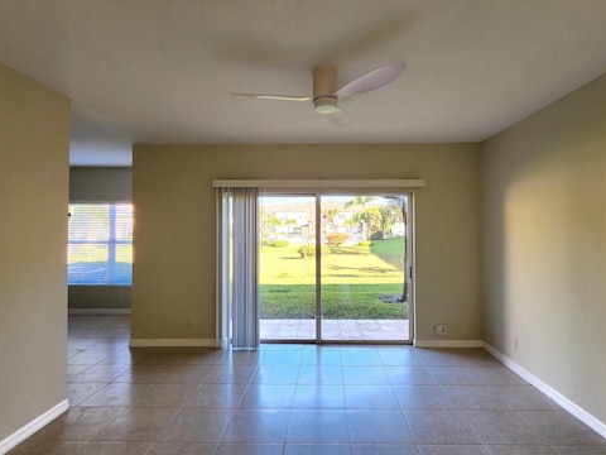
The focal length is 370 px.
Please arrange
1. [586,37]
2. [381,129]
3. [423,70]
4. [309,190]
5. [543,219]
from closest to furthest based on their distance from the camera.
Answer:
[586,37]
[423,70]
[543,219]
[381,129]
[309,190]

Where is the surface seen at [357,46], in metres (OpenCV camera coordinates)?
(0.32, -1.05, 2.13)

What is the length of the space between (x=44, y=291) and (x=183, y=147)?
2358mm

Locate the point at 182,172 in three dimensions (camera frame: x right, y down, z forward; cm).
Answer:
(-148, -68, 461)

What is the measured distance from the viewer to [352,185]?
4.45 metres

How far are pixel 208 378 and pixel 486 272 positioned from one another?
329 centimetres

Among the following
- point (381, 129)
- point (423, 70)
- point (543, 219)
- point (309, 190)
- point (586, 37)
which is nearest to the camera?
point (586, 37)

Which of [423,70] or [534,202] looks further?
[534,202]

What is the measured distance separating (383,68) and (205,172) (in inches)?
126

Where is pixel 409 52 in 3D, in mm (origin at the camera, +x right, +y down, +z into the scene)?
(650, -1061, 2215)

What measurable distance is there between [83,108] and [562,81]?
3.86 m

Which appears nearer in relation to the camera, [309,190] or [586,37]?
[586,37]

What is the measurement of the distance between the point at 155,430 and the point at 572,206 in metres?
3.55

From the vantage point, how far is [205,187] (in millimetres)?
4598

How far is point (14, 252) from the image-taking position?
2585mm

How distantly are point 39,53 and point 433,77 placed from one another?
255cm

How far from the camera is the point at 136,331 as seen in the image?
4602mm

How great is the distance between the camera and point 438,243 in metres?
4.46

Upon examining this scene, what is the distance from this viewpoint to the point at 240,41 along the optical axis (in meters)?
2.11

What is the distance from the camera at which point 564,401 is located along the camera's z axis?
2.85m

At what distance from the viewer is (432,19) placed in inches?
73.7

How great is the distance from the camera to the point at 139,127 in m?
3.88

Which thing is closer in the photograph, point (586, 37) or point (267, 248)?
point (586, 37)
